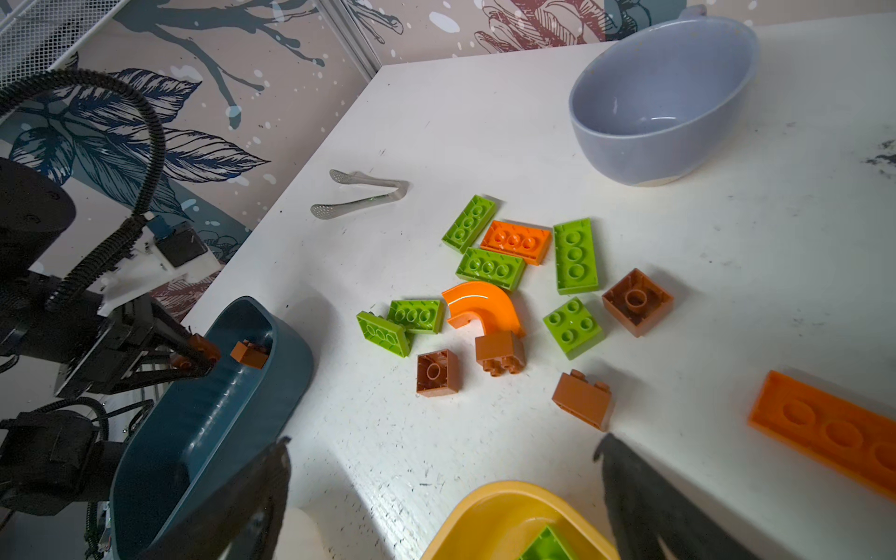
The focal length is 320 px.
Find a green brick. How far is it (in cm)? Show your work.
Position in the image: (471, 222)
Endpoints: (452, 247), (488, 199)
Span in the image = sqrt((488 - 452)^2 + (247 - 199)^2) = 60 px
Actual span ≈ 6.6 cm
Depth = focal length * actual span / span in the image = 320 * 6.6 / 60 = 35.2 cm
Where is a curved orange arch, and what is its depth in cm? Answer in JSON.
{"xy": [477, 300], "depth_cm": 29.7}
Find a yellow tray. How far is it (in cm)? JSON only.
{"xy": [490, 529], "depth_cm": 20.1}
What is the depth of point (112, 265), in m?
0.255
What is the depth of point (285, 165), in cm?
71.7
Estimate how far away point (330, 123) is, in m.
0.751
